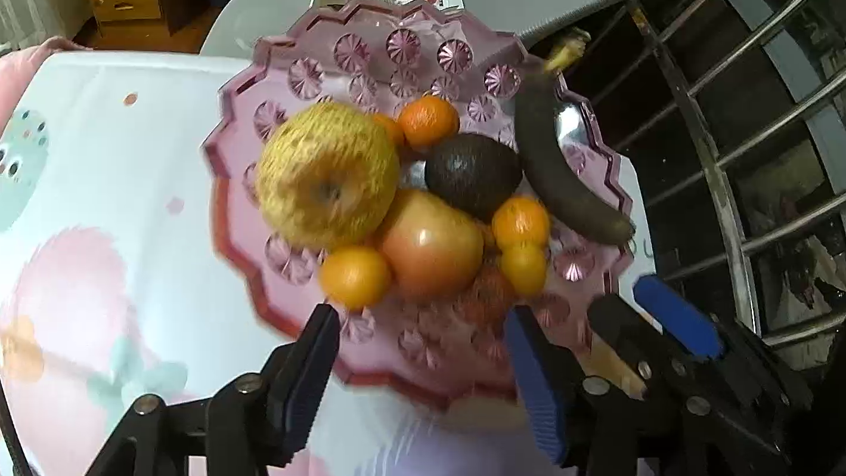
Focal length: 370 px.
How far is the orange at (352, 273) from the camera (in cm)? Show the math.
True size ≈ 3.3 cm
Edges: (331, 252), (379, 301)
Size in the image = √((379 - 331)² + (301 - 252)²) = 69 px
Depth = focal length · true size / size in the image = 370 · 3.3 / 69 = 17.7 cm
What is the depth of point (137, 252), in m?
0.189
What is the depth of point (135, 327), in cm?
17.3
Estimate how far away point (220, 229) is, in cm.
14.8
